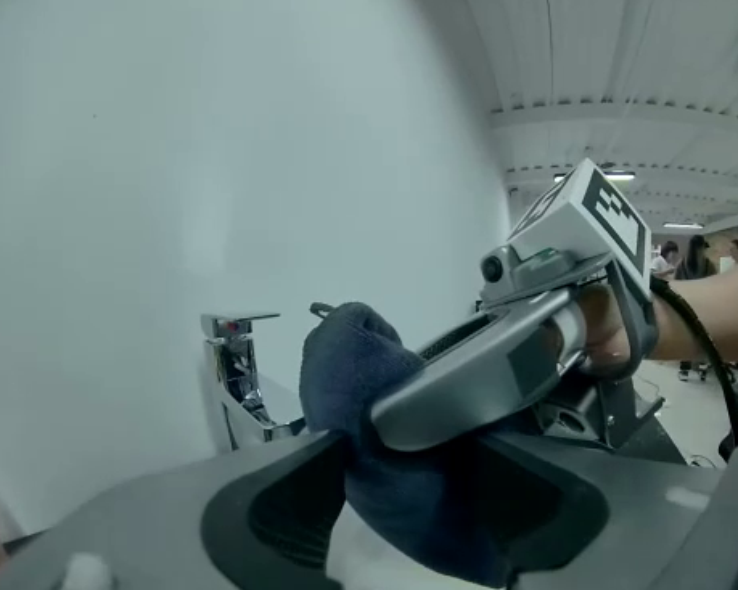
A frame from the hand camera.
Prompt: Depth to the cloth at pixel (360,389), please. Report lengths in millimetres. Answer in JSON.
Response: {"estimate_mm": 84}

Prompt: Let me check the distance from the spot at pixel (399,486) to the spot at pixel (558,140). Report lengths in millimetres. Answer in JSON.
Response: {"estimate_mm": 3710}

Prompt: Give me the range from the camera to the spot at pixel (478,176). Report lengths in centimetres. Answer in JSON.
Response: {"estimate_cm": 149.5}

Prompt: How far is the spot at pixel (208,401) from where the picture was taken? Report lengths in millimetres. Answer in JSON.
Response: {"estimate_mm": 242}

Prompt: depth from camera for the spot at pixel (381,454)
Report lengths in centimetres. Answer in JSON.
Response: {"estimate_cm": 7.9}

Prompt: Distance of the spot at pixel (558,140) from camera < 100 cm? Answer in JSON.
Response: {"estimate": false}

